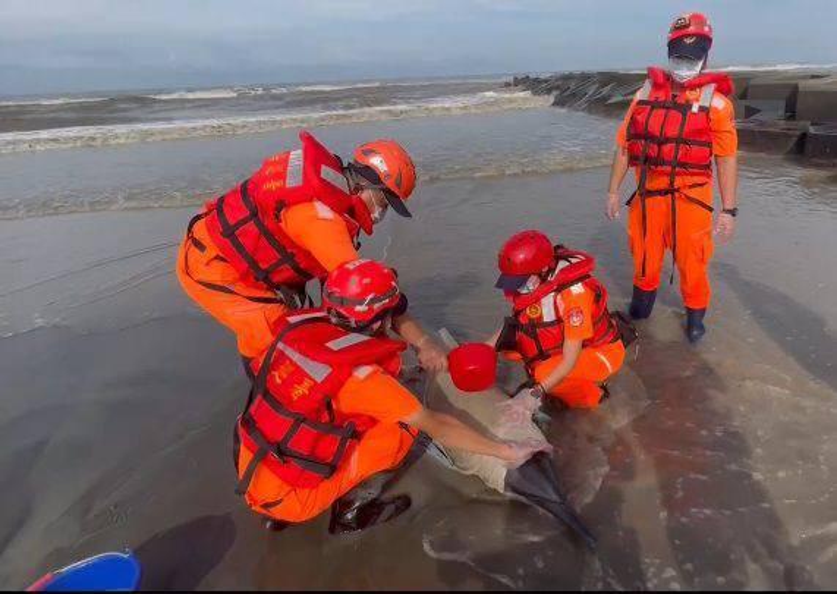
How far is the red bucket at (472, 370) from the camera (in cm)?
274.8
